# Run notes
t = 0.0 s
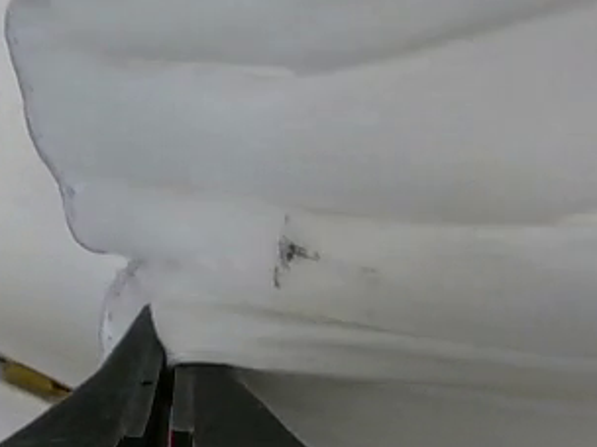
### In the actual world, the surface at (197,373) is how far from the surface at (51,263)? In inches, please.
15.0 inches

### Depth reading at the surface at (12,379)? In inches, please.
I'd say 19.2 inches.

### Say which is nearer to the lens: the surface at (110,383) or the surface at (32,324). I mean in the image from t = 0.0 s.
The surface at (110,383) is in front.

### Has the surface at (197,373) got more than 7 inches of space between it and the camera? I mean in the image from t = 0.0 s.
No

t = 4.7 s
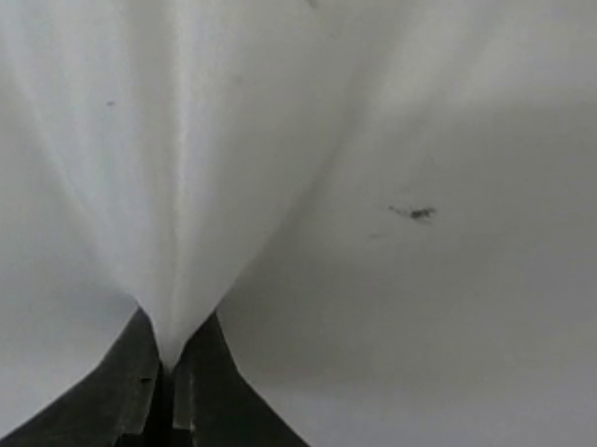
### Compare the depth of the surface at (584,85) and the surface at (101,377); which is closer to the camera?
Going with the surface at (101,377).

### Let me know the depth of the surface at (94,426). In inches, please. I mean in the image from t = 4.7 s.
It's 3.3 inches away.

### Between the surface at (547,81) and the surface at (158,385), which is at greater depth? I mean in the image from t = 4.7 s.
The surface at (547,81), by depth.

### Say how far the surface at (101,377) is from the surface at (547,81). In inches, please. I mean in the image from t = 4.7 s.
That's roughly 4.9 inches.

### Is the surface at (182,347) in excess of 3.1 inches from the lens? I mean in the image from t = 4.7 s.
Yes

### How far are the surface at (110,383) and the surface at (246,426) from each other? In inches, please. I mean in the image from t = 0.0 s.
About 0.9 inches.

